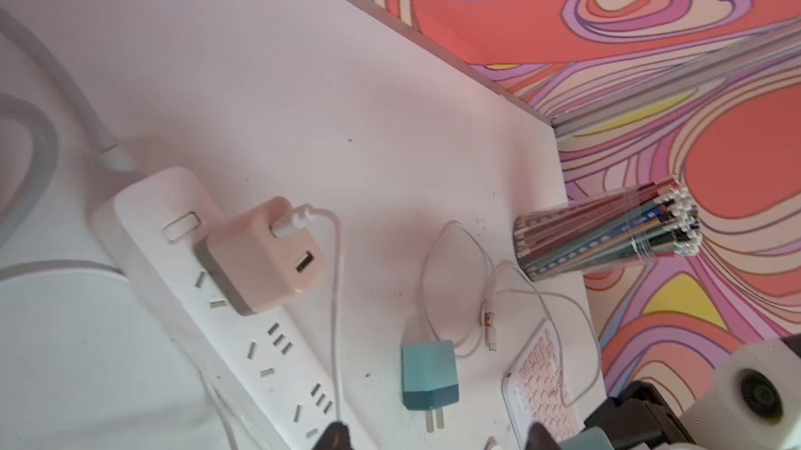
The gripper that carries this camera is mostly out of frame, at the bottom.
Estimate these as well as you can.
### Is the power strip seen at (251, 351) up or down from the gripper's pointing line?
Down

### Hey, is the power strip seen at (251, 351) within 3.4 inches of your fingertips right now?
No

